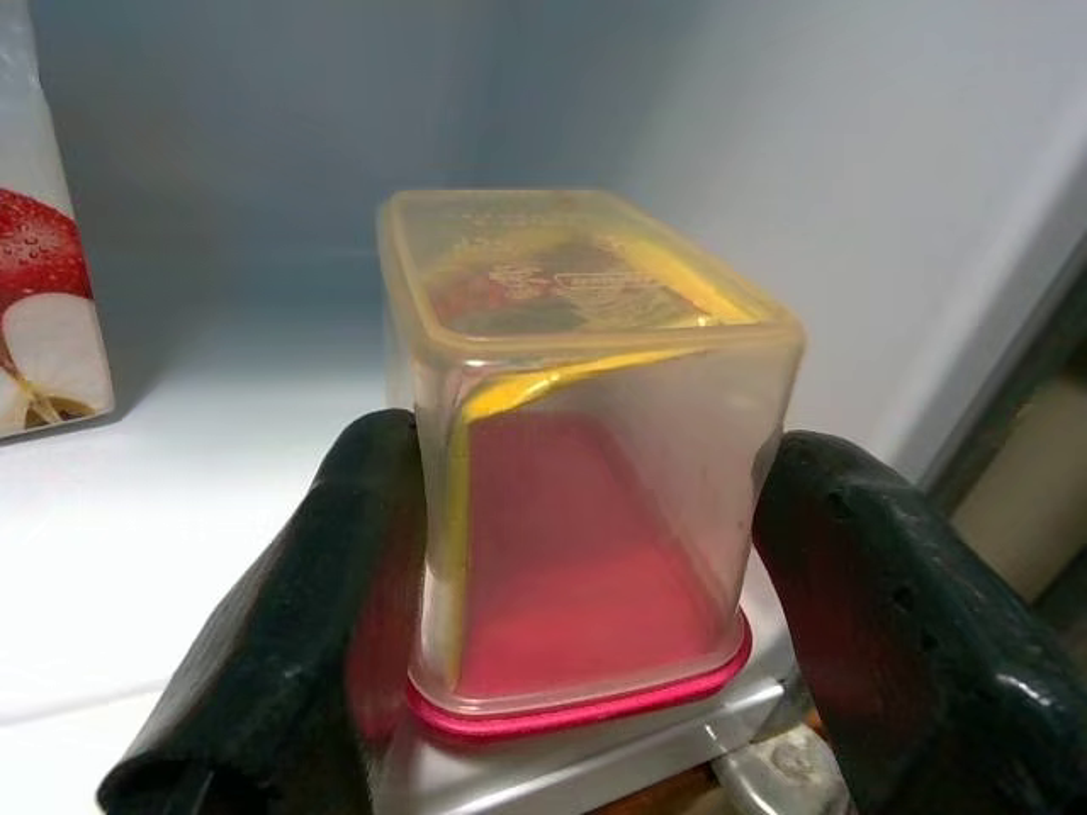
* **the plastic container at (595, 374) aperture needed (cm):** 5
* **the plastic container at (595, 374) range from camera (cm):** 8
